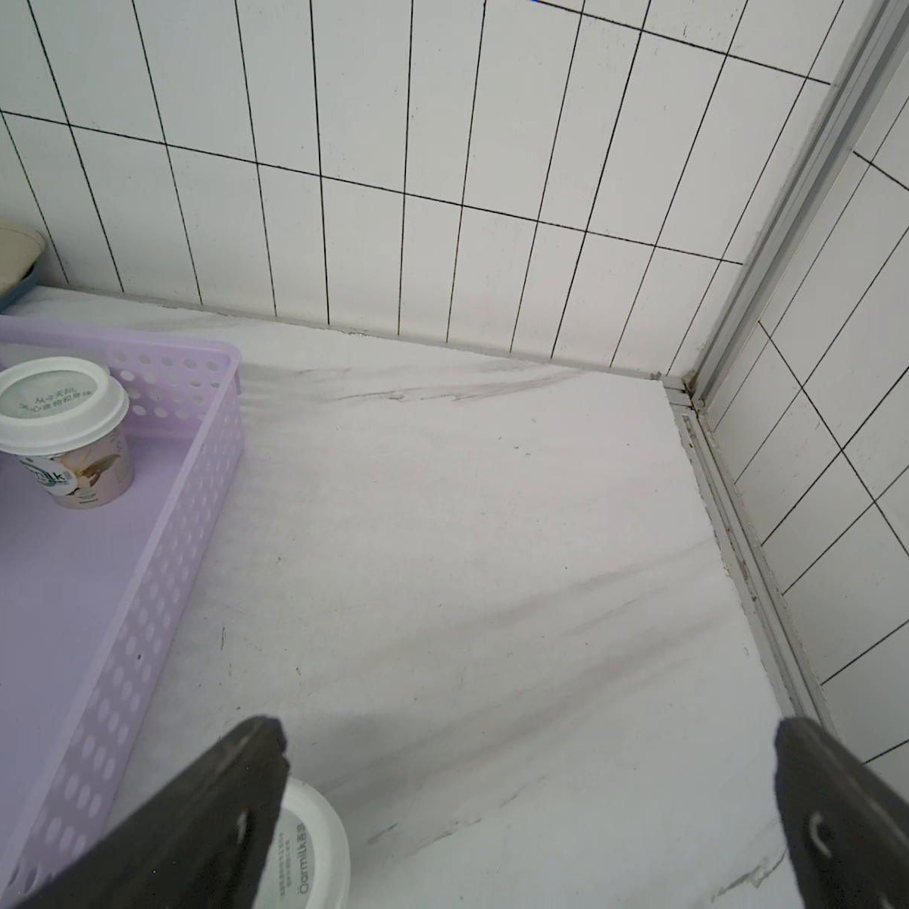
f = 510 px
Is the beige cup near (59, 465) still farther away than 10 centimetres along the line the tool tip is pointing? (yes/no)
yes
Determine the left-right offset of the beige cup near (59, 465) from the fingertips. Measure in cm. Use a full sentence.
The lateral shift required before the jaws line up with the beige cup near (59, 465) is 29.6 centimetres to the left.
